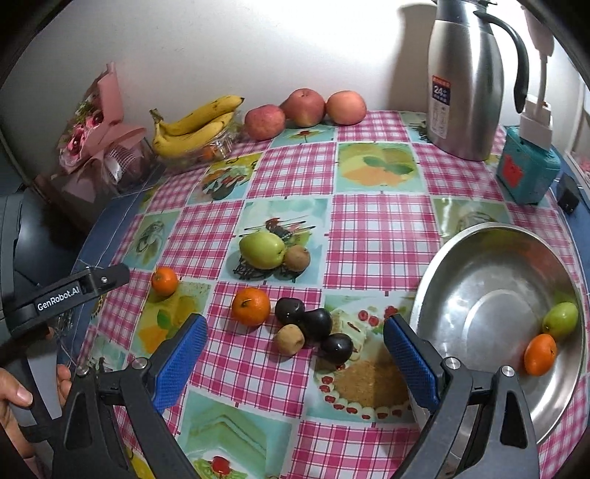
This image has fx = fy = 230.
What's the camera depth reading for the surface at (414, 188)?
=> 246 mm.
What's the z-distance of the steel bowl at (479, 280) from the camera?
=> 169 mm.
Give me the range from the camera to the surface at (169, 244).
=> 314 mm.
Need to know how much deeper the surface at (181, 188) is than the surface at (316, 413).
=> 228 mm.
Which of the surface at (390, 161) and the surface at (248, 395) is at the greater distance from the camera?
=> The surface at (390, 161).
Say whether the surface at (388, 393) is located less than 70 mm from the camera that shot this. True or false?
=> False.
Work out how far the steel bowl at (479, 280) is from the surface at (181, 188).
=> 480 mm.
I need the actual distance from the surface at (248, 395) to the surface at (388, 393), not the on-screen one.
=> 124 mm.
